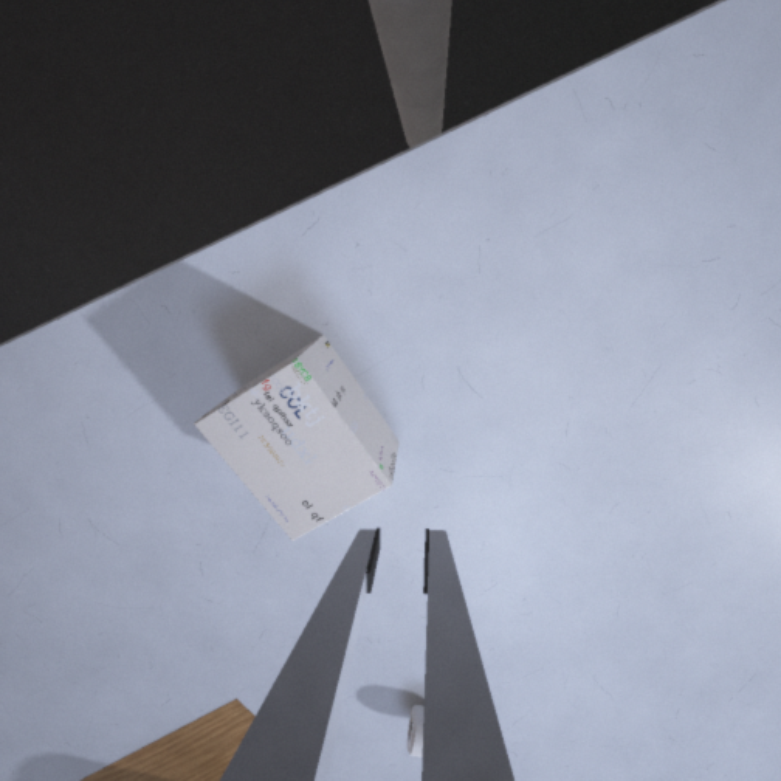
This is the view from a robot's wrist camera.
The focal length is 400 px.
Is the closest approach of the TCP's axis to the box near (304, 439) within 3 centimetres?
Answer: no
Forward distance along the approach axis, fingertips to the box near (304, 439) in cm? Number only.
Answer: 9.7
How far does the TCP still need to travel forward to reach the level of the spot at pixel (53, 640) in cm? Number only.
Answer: 16.4
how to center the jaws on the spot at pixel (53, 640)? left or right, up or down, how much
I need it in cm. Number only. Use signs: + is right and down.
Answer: [-30.6, 21.7]
